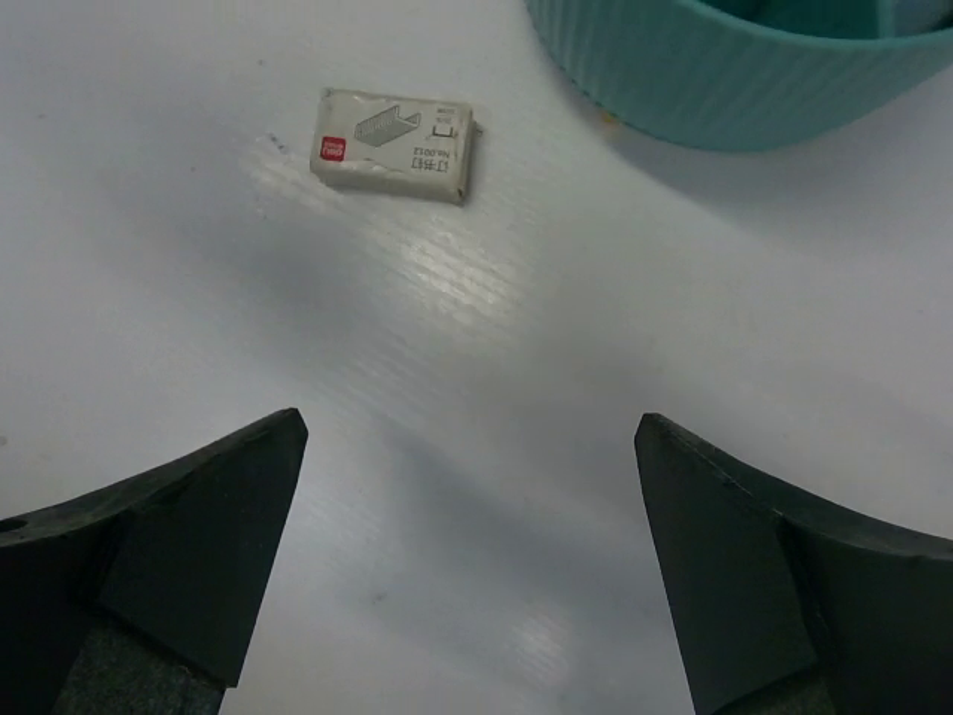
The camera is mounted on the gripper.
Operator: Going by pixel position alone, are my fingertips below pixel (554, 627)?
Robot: No.
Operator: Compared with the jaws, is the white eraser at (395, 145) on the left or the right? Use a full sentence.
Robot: To reach the white eraser at (395, 145), the hand has to go left.
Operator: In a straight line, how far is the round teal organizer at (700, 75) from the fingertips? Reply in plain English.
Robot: Distance from the fingertips to the round teal organizer at (700, 75): 104 millimeters.
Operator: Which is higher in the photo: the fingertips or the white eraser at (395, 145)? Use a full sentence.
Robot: The white eraser at (395, 145) is higher in the photo.
